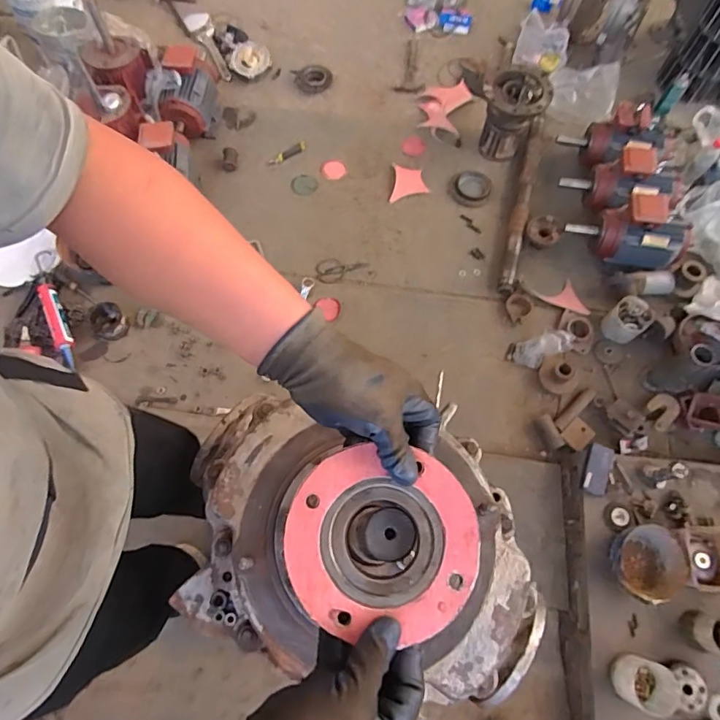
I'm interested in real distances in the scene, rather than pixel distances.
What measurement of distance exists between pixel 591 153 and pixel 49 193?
191.0 cm

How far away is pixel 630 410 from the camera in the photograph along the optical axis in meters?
1.42

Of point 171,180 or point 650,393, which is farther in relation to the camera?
point 650,393

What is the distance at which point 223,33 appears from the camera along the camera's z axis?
2.00 m

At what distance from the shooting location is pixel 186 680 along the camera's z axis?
47.63 inches

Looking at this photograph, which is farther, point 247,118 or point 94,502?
point 247,118

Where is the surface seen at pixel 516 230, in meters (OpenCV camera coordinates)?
(0.543, -0.450, 1.683)

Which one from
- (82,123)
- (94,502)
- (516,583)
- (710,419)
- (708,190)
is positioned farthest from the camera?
(708,190)

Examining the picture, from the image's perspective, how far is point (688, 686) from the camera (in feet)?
3.69

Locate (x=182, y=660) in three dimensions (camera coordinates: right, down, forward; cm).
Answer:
(-45.3, 76.9, 124.1)

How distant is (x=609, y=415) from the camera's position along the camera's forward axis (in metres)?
1.45

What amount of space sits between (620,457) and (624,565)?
11.22 inches

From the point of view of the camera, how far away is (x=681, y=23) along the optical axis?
6.649 feet

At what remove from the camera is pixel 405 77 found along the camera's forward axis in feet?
6.53

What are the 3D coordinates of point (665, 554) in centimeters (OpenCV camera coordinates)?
(77.6, 49.4, 123.2)

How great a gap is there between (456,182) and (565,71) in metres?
0.72

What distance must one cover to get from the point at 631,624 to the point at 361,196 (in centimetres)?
152.5

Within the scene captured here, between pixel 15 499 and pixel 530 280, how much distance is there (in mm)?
1546

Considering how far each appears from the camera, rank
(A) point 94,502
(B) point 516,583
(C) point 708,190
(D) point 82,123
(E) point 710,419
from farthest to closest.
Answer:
1. (C) point 708,190
2. (E) point 710,419
3. (B) point 516,583
4. (A) point 94,502
5. (D) point 82,123

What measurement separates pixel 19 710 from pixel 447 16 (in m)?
2.56

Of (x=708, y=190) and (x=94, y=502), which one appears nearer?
(x=94, y=502)

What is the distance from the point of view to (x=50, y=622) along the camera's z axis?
1.693ft

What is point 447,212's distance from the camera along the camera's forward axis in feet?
5.72
